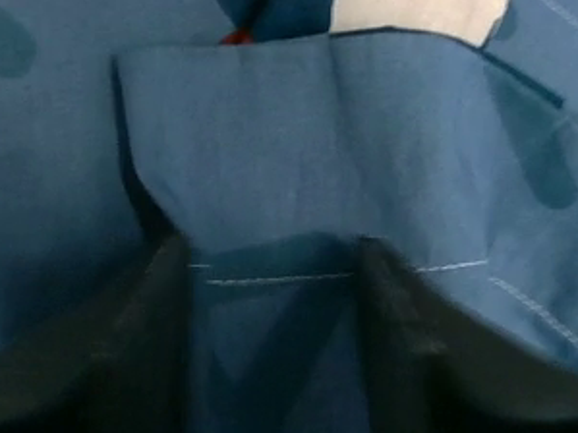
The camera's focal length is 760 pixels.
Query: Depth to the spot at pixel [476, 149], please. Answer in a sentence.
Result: It's about 7.2 in away.
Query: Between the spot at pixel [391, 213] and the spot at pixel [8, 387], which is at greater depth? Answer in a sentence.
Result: The spot at pixel [391, 213] lies farther out.
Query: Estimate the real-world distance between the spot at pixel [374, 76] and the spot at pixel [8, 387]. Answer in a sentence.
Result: I'd say 4.4 in.
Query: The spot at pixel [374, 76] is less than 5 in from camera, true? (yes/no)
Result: no
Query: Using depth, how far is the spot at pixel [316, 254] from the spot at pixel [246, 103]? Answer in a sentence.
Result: I get 1.4 in.
